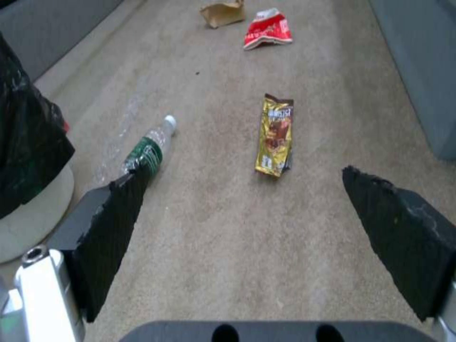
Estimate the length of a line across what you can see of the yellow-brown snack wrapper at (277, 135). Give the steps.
True size ≈ 7.0 cm
Endpoints: (259, 134), (291, 137)
Size in the image = √((291 - 259)² + (137 - 134)²) = 32 px
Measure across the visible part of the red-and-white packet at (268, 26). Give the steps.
True size ≈ 13.5 cm
Endpoints: (247, 30), (287, 24)
Size in the image = √((287 - 247)² + (30 - 24)²) = 40 px
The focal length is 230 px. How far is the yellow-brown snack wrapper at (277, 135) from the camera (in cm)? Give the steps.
Distance = focal length × true size / size in the image = 230 × 7.0 / 32 = 50.3 cm
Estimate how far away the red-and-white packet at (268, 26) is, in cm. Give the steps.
Distance = focal length × true size / size in the image = 230 × 13.5 / 40 = 77.6 cm
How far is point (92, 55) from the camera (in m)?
0.949
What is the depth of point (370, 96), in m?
0.567
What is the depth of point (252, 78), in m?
0.685
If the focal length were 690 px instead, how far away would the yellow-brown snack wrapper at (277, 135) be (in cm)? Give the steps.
Distance = focal length × true size / size in the image = 690 × 7.0 / 32 = 150.9 cm
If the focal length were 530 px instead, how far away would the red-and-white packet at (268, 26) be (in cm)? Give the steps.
Distance = focal length × true size / size in the image = 530 × 13.5 / 40 = 178.9 cm
